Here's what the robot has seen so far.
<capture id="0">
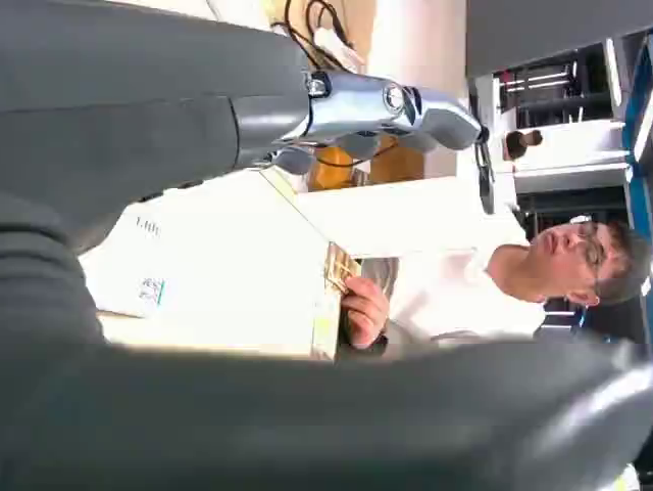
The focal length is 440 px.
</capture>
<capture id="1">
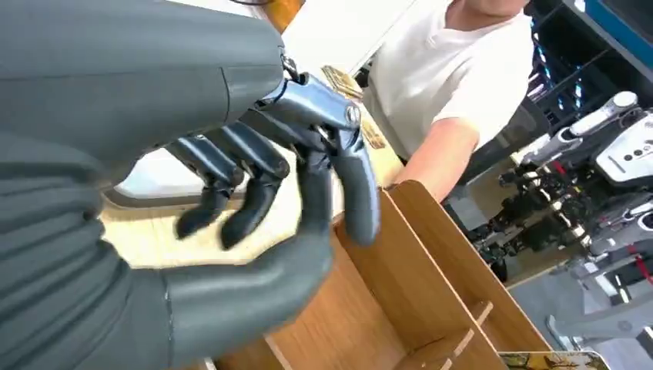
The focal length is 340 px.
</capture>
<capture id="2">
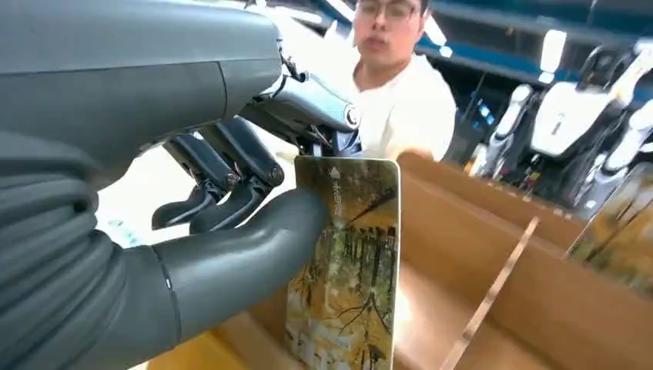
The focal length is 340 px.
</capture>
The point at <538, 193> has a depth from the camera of one hundred eighty-four centimetres.
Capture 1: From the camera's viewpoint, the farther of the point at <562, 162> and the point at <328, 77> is the point at <562, 162>.
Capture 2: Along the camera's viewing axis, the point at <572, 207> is one hundred seventy-seven centimetres out.
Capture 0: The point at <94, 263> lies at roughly thirty-four centimetres from the camera.
